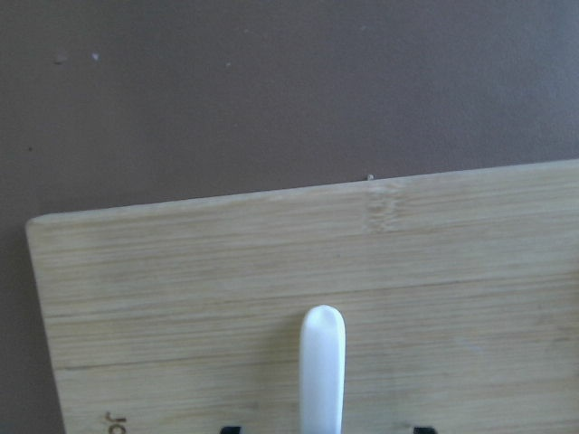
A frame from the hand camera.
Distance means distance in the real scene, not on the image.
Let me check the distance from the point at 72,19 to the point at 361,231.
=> around 14.7 centimeters
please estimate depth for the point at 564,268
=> around 16.1 centimeters
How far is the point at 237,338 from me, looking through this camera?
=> around 17.0 centimeters
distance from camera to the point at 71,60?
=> around 17.5 centimeters
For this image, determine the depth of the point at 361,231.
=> around 16.3 centimeters
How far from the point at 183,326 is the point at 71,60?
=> around 12.1 centimeters
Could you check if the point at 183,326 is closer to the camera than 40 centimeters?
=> yes
